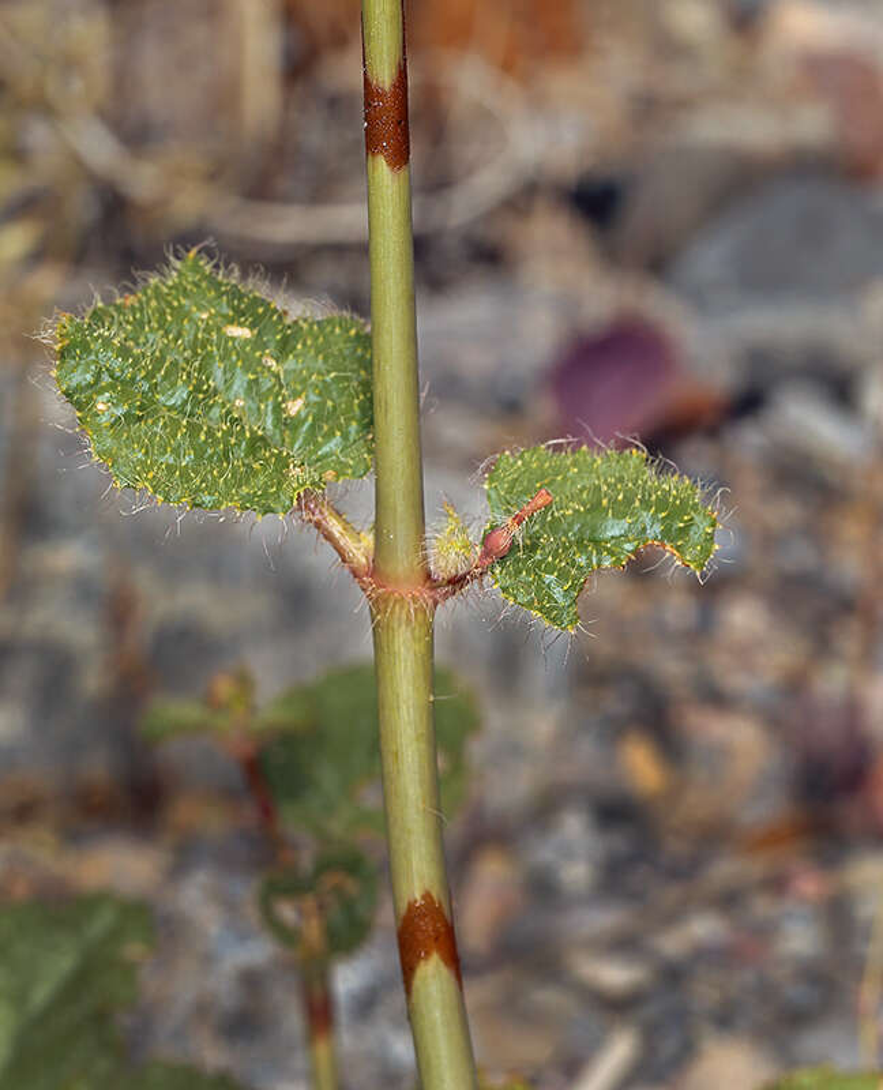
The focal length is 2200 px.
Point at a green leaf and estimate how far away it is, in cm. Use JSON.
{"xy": [217, 391], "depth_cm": 20.8}
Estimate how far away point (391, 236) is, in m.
0.182
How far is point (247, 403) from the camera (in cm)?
20.9
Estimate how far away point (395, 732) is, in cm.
19.4
